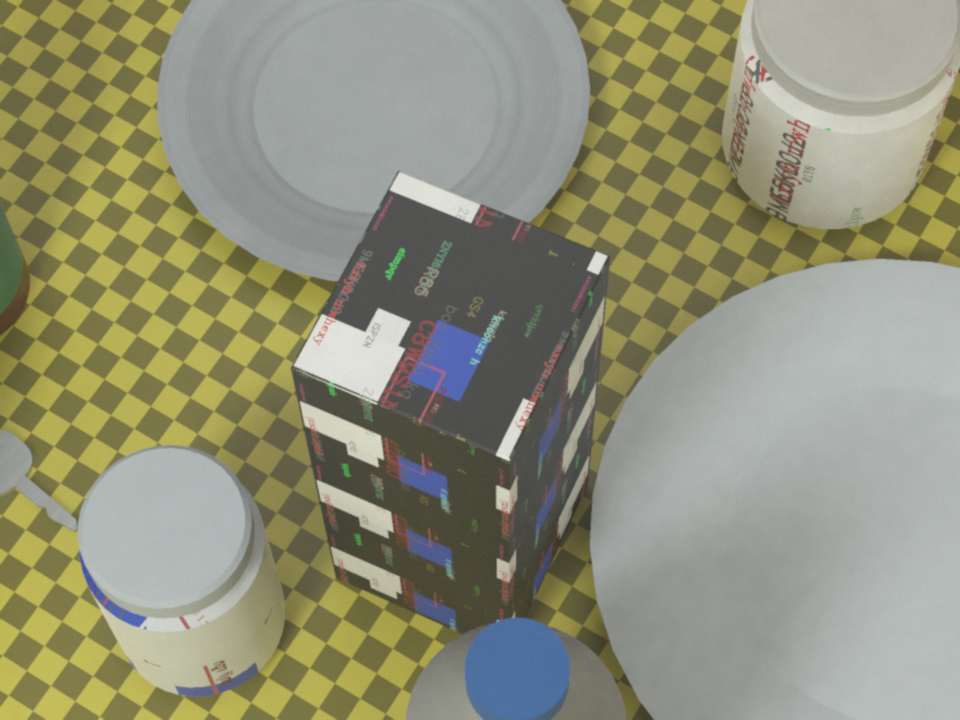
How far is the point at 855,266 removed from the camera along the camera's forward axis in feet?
2.918

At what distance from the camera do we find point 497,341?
67.2 centimetres

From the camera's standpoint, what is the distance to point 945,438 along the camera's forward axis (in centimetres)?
87.0

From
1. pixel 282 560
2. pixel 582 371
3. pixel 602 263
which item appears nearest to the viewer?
pixel 602 263

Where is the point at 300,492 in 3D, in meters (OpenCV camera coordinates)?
(-0.072, 0.053, 0.868)

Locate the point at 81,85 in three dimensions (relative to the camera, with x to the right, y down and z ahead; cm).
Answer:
(-17.4, -12.0, 94.7)

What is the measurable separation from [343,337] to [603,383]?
233 millimetres

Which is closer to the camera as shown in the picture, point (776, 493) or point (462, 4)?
point (776, 493)

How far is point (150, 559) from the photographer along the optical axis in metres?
0.743

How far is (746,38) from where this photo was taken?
2.798ft

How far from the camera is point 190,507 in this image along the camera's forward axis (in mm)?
750

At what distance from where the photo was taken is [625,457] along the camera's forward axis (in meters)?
0.857

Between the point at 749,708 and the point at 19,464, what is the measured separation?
0.304 metres

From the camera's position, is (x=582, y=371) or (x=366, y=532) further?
(x=366, y=532)

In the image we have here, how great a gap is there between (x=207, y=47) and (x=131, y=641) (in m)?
0.286

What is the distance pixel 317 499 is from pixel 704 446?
0.156 meters

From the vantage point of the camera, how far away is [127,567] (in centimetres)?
74.1
